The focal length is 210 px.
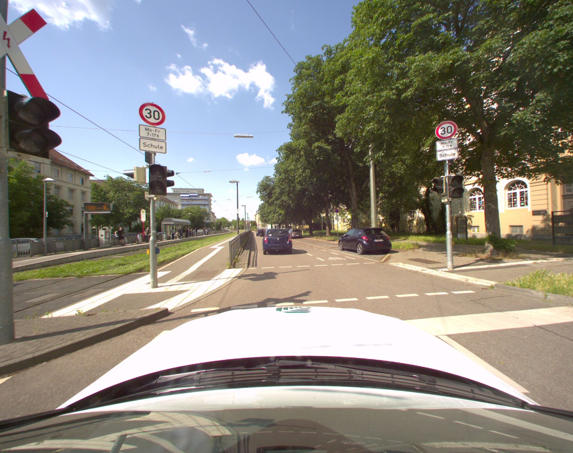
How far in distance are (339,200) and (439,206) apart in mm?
15866

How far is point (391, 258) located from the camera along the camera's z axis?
9673 mm

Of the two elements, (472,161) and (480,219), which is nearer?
(472,161)

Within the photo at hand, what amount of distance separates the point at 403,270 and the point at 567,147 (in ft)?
31.6

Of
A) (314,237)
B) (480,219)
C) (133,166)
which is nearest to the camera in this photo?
(133,166)

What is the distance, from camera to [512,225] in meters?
18.0

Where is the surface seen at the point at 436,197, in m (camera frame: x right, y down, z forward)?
(22.48, -4.17, 32.92)

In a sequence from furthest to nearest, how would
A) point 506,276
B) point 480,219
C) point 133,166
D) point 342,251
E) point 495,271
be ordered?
point 480,219 → point 342,251 → point 495,271 → point 506,276 → point 133,166

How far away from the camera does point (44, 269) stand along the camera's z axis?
903 cm

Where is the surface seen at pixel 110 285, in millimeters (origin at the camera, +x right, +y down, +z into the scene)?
(-5004, 1668, 5972)

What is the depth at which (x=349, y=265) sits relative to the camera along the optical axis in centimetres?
815

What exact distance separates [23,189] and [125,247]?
53.8 ft

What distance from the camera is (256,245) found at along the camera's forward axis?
19992mm

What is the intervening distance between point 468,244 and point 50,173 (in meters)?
64.7

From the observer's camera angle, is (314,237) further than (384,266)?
Yes

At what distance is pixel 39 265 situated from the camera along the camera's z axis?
10.0 m

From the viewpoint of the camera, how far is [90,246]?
16.4m

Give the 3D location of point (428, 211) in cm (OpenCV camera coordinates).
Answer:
(1807, -174, 2795)

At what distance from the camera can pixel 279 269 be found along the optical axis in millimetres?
7771

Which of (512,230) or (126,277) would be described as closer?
(126,277)

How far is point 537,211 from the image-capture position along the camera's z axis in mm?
16016

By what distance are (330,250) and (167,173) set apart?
10.9 metres

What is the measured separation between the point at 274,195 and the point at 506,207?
25.0m
